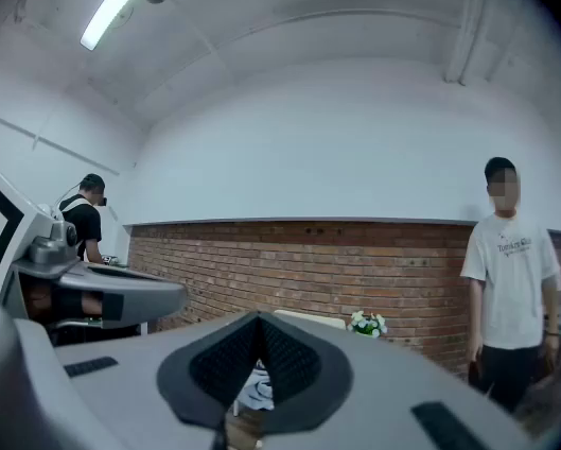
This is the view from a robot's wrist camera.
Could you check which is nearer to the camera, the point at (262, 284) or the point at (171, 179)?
point at (262, 284)

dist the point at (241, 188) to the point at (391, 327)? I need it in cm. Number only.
125.9

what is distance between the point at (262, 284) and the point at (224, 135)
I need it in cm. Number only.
123.8

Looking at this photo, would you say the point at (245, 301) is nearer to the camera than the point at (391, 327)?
no

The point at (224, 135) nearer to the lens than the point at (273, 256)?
no

